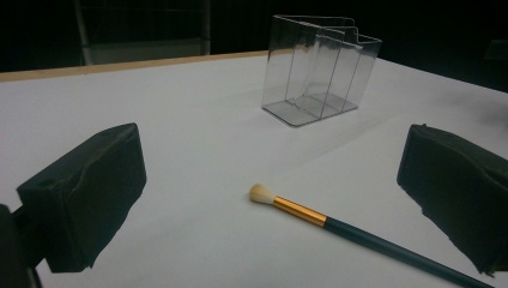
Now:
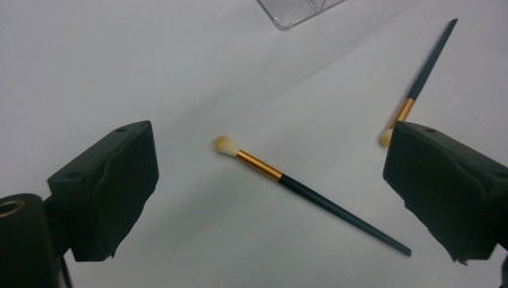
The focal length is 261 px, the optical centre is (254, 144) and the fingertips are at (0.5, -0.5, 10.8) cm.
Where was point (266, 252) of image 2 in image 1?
out of view
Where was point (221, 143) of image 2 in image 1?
[255, 190]
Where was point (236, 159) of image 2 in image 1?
[273, 206]
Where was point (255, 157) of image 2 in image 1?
[294, 202]
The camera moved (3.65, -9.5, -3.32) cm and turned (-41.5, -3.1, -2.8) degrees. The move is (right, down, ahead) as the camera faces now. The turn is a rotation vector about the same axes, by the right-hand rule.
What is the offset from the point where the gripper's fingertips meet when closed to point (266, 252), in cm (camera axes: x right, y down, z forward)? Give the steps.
In image 1: out of view, so can't triangulate
Depth by eye ~ 17.9 cm
Right of the camera = (x - centre x) * depth / focal length = (266 - 254) * 17.9 / 261 = 0.8 cm
Down from the camera = (y - centre y) * depth / focal length = (252 - 144) * 17.9 / 261 = 7.4 cm
Offset = (right, down, depth) - fingertips = (0.8, 7.4, 17.9) - (0.5, -0.5, 10.8) = (0.3, 7.9, 7.1) cm
Would closing now pinch that exact spot? no
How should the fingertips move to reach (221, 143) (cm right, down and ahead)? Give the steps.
In image 1: (255, 190)
Lens distortion: small
With the camera's turn undone = (255, 190) rotated by (41.5, 3.1, 2.8) degrees = (274, -16)
Disparity in y = -16 - 143 = -159 px
Pixels from centre = -16 - 144 = -160 px
Depth = (focal length * move down - pixels from centre * move ahead) / disparity = (261 * (-9.5) - (-160) * (-3.32)) / (-159) = (-2479.5 - 531.2) / (-159) = -3010.7 / (-159) = 18.9 cm
Right of the camera = (x - centre x) * depth / focal length = (221 - 254) * 18.9 / 261 = -2.4 cm
Down from the camera = (y - centre y) * depth / focal length = (143 - 144) * 18.9 / 261 = -0.1 cm
Offset = (right, down, depth) - fingertips = (-2.4, -0.1, 18.9) - (0.5, -0.5, 10.8) = (-2.9, 0.4, 8.1) cm
Would closing now pinch that exact spot? no
